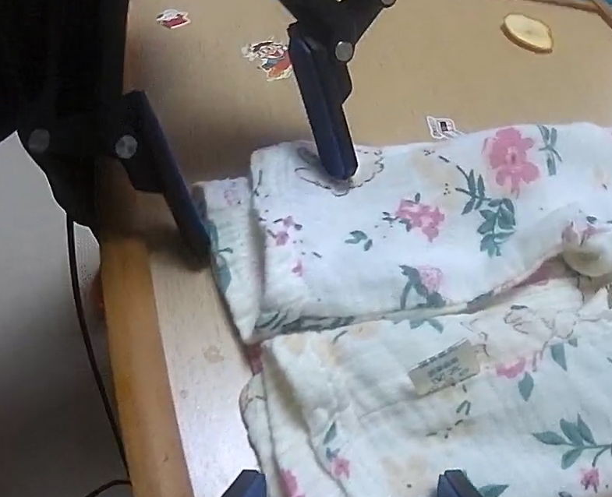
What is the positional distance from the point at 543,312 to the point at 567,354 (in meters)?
0.02

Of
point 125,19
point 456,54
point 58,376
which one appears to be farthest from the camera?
point 58,376

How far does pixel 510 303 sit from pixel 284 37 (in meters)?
0.20

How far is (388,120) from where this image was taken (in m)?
0.29

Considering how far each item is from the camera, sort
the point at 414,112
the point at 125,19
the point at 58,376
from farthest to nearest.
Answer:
the point at 58,376, the point at 414,112, the point at 125,19

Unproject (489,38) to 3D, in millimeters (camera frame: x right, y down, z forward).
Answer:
(120, -147, 363)

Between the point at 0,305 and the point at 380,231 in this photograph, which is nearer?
the point at 380,231

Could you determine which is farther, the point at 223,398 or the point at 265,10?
the point at 265,10

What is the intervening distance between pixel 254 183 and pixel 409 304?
0.07 metres

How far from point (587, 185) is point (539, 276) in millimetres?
55

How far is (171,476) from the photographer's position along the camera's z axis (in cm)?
16.3

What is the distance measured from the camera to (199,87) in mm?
279

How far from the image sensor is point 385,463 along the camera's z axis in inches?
6.45

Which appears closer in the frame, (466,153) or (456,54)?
(466,153)

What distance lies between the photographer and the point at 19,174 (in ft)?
2.90

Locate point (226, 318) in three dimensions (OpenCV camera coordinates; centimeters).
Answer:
(-2.8, 2.4, 20.0)

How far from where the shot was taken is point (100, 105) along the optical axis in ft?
0.57

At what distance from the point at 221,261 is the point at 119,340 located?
1.79 inches

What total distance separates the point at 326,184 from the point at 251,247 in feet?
0.13

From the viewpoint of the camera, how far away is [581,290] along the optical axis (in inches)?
8.59

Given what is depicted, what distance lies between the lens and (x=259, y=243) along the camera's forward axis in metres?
0.21

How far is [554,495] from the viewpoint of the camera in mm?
161

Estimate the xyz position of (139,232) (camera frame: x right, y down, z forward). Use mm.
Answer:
(-64, -7, 217)
